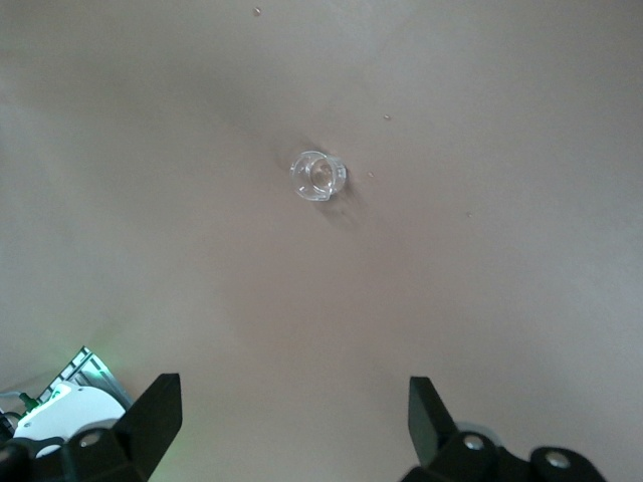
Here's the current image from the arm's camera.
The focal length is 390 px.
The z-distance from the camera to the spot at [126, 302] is 564 millimetres.
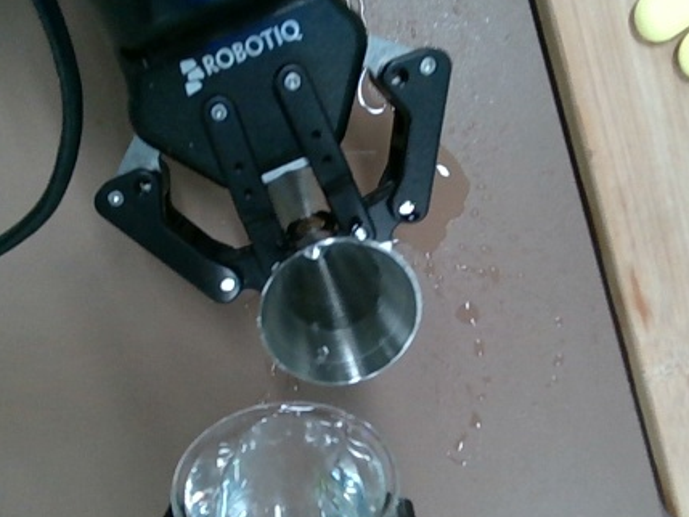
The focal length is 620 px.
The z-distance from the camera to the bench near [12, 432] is 318 millimetres.
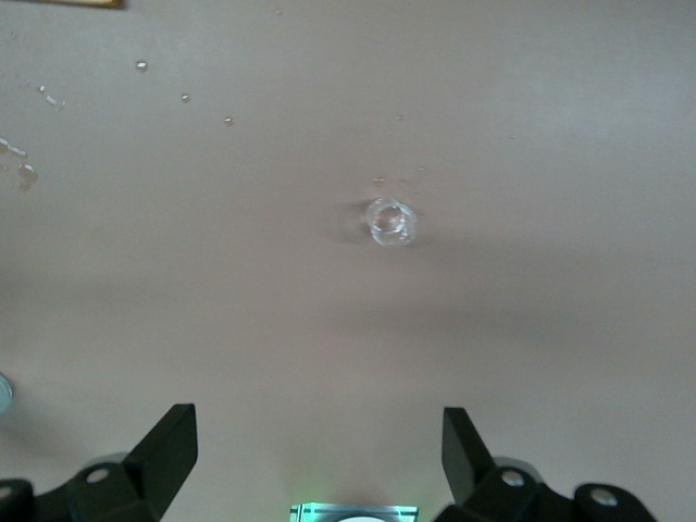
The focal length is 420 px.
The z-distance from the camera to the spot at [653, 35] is 464 millimetres.
